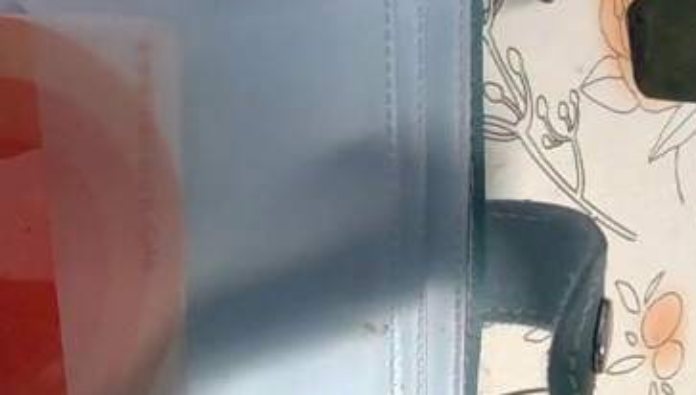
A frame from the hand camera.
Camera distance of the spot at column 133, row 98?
The depth is 8.9 centimeters.

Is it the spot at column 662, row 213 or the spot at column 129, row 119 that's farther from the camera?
The spot at column 662, row 213 is further away.

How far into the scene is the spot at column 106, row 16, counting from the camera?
8.6 centimeters or so.

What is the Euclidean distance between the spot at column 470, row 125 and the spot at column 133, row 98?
About 5.1 centimeters.

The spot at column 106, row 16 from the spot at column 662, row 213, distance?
Looks like 12.4 centimeters.

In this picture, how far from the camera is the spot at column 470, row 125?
12.0 centimeters, roughly.

